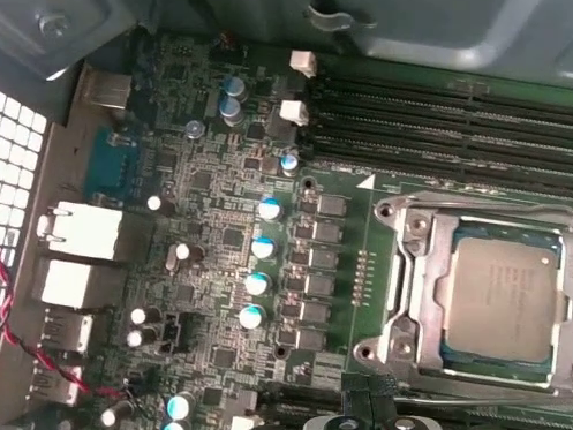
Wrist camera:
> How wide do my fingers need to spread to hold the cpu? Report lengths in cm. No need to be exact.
4 centimeters
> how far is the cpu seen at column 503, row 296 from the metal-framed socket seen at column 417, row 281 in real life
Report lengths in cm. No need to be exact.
3 centimeters
